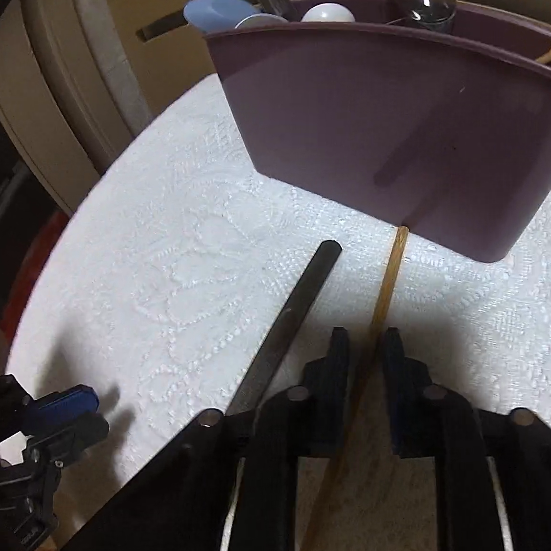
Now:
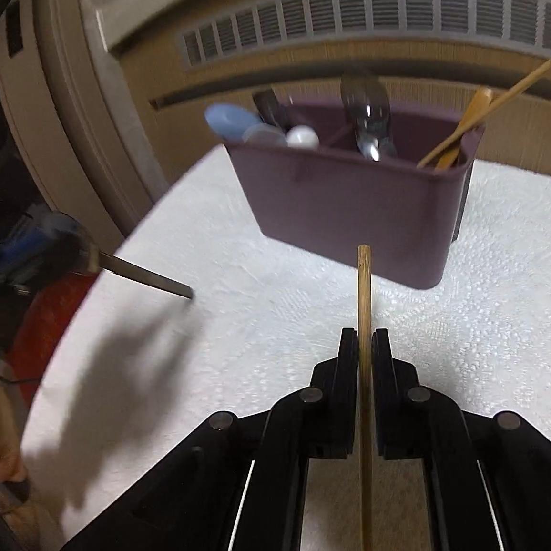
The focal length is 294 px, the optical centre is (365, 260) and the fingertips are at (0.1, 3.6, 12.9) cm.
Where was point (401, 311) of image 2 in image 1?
[458, 294]
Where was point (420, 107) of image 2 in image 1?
[498, 14]
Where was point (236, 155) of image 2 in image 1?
[221, 54]
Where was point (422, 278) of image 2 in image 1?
[489, 245]
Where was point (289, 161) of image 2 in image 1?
[301, 51]
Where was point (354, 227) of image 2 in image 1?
[401, 160]
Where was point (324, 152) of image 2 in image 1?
[362, 26]
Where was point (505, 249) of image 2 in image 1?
out of view
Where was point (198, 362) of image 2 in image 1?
[165, 358]
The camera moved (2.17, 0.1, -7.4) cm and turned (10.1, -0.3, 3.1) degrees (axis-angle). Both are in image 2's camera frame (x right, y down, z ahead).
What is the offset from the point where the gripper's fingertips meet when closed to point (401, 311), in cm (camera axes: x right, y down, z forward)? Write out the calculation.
Same point in image 1: (458, 294)
Lens distortion: small
Corrected for the turn = (458, 294) rotated by (-10.1, 0.3, -3.1) degrees = (466, 343)
Disparity in x = 466 - 401 = 65 px
Pixels from centre = 466 - 365 = 101 px
Depth = (focal length * move right - pixels from centre * move ahead) / disparity = (294 * 2.17 - 101 * (-7.4)) / 65 = (637.98 - (-747.4)) / 65 = 1385.38 / 65 = 21.3 cm
Right of the camera ~ 2.7 cm
Down from the camera ~ 3.8 cm
Offset = (right, down, depth) - fingertips = (2.7, 3.8, 21.3) - (0.1, 3.6, 12.9) = (2.6, 0.2, 8.4) cm
Between the fingers? no
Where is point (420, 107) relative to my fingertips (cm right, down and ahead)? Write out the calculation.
Same point in image 1: (498, 14)
Lens distortion: too large to triangulate
Depth by eye ~ 19.3 cm
Right of the camera ~ 4.1 cm
Down from the camera ~ -11.3 cm
Offset = (right, down, depth) - fingertips = (4.1, -11.3, 19.3) - (0.1, 3.6, 12.9) = (4.0, -14.9, 6.4) cm
Between the fingers? no
